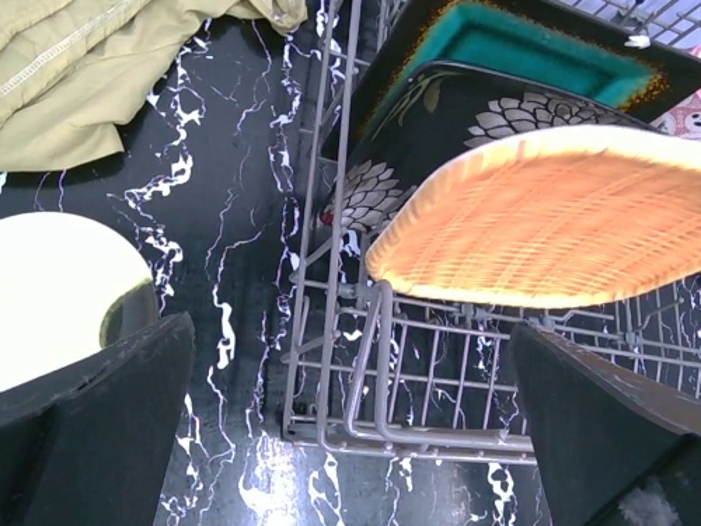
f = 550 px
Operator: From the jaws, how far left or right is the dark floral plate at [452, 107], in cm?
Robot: 5.6 centimetres right.
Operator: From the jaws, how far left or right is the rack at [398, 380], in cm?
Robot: 3.3 centimetres right.
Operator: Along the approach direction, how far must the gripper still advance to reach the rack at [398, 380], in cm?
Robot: ~14.9 centimetres.
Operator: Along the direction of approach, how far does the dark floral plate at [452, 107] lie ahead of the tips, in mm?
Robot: ~211 millimetres.
